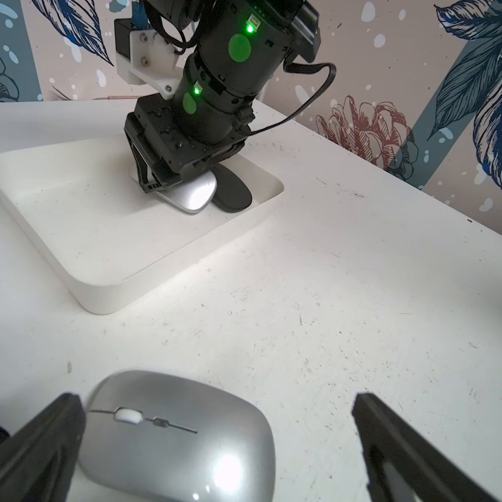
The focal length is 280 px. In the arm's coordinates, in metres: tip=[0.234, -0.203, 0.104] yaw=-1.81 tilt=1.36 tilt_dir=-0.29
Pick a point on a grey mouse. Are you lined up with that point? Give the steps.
Grey mouse: at (175, 440)
Spot straight below the gripper: (187, 473)
Offset right in the picture ~ -0.007 m
Offset up in the picture ~ 0.014 m
Picture right, in the arm's axes = (cos(yaw), sin(yaw)) = (cos(-1.81), sin(-1.81)) = (-0.237, -0.972)
Picture up, in the arm's axes = (-sin(yaw), cos(yaw)) = (0.972, -0.237)
Move = offset right * picture right + offset up * picture up = -0.007 * (-0.237, -0.972) + 0.014 * (0.972, -0.237) = (0.015, 0.003) m
Target = tip + move = (0.234, -0.203) + (0.015, 0.003) = (0.249, -0.200) m
Length of the move = sqrt(0.015**2 + 0.003**2) = 0.015 m
Lined up (within 0.02 m)? 0.015 < 0.02, so yes
